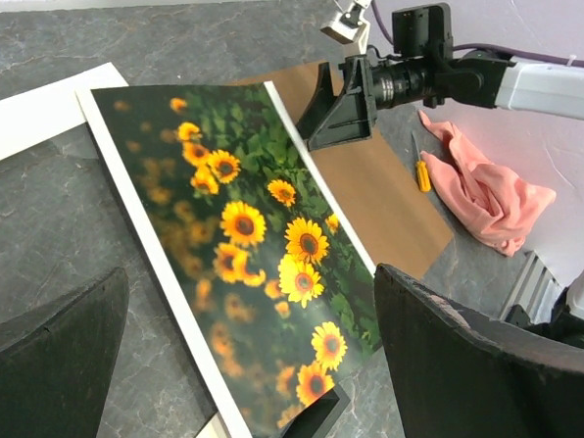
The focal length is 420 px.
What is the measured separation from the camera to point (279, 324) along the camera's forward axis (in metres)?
0.45

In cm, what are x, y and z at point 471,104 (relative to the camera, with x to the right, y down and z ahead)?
(22.6, -14.5, 55.7)

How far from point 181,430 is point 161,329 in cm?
9.1

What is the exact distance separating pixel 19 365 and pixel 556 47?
37.81 inches

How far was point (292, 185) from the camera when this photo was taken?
22.10 inches

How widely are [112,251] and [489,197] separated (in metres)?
0.67

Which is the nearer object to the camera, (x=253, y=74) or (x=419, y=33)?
(x=419, y=33)

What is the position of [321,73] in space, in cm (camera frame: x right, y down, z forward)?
(4.2, -21.2, 62.5)

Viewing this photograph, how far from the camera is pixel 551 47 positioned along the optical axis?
80.8 centimetres

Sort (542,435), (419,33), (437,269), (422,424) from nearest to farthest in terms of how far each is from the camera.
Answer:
1. (542,435)
2. (422,424)
3. (419,33)
4. (437,269)

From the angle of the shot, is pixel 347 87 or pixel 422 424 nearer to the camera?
pixel 422 424

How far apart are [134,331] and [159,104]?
258 millimetres

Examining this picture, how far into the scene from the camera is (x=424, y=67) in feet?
1.90

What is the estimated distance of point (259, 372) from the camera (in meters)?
0.41

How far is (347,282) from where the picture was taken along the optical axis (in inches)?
21.23

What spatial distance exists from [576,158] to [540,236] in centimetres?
18.2

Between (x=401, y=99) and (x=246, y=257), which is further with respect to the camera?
(x=401, y=99)

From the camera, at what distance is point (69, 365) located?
0.10 m

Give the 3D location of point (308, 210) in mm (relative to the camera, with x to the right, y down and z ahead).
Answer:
(20, -12, 559)

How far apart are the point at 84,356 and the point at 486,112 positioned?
0.96 meters

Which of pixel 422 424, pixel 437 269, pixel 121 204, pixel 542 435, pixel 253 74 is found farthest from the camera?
pixel 437 269

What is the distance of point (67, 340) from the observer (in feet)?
0.31

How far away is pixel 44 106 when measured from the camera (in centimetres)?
39.6
